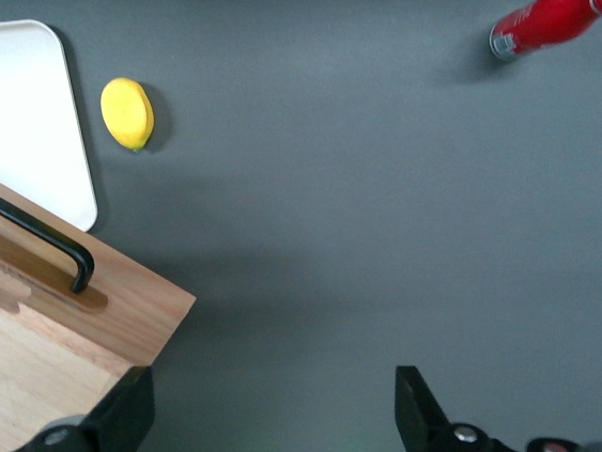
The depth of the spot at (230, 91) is 527mm.
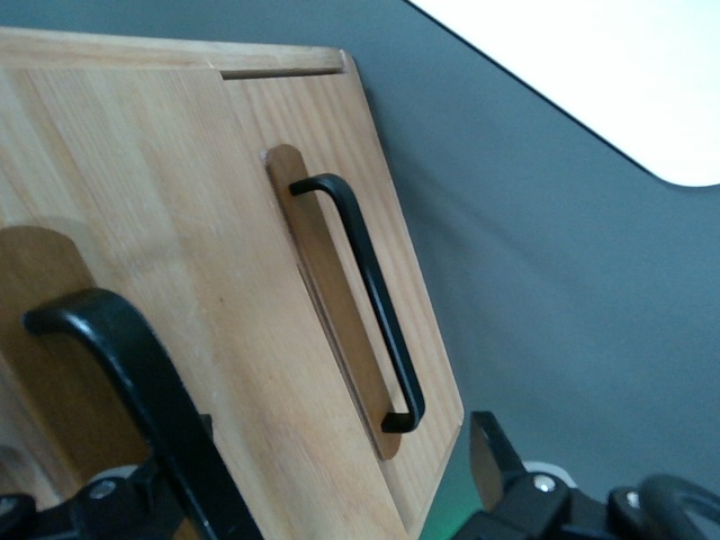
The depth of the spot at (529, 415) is 389mm.
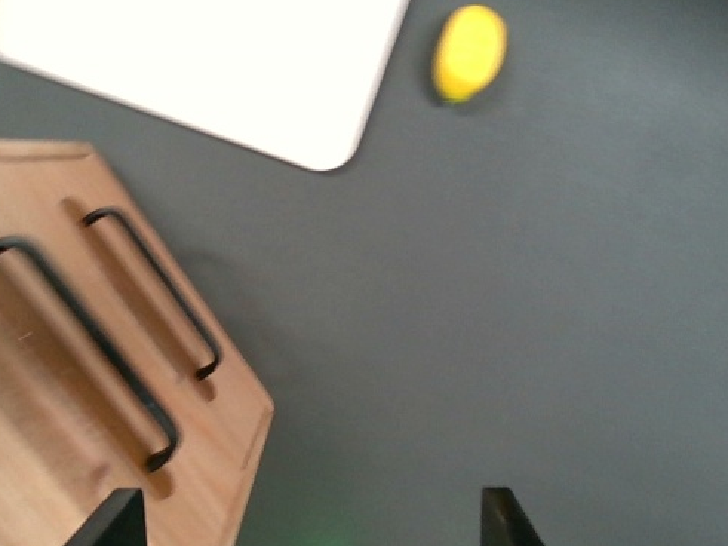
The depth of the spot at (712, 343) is 635mm.
